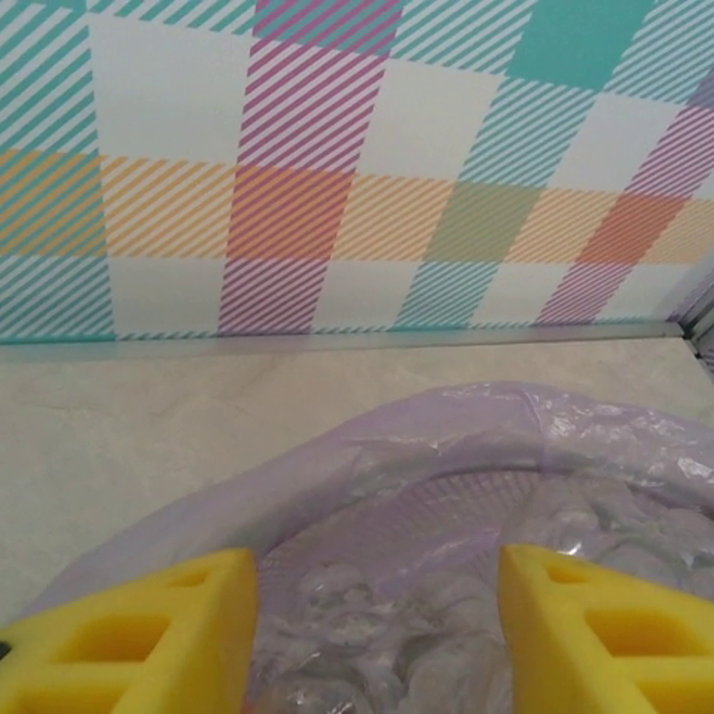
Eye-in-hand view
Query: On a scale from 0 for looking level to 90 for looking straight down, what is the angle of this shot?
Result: approximately 48 deg
